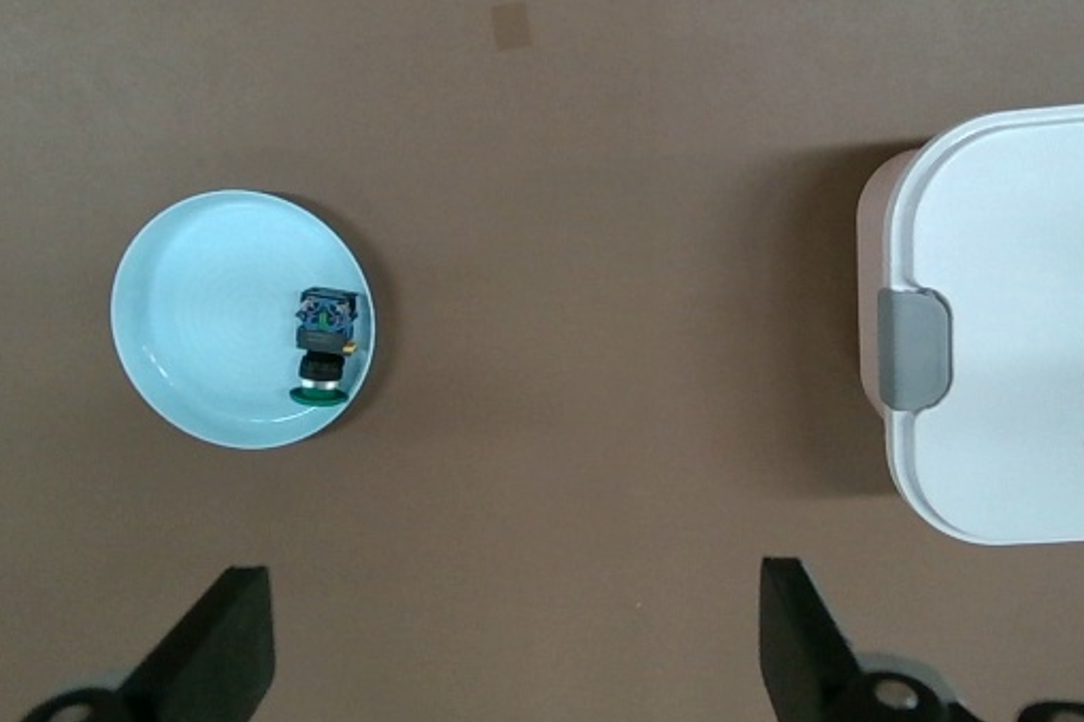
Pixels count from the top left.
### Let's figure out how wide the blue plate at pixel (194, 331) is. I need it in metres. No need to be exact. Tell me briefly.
The blue plate at pixel (194, 331) measures 0.18 metres across.

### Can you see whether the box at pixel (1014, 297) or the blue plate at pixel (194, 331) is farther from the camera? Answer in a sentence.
Of the two, the box at pixel (1014, 297) and the blue plate at pixel (194, 331), the farther is the blue plate.

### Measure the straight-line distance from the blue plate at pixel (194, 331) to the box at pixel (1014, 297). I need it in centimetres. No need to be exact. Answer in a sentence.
distance from the blue plate at pixel (194, 331) to the box at pixel (1014, 297) is roughly 53 centimetres

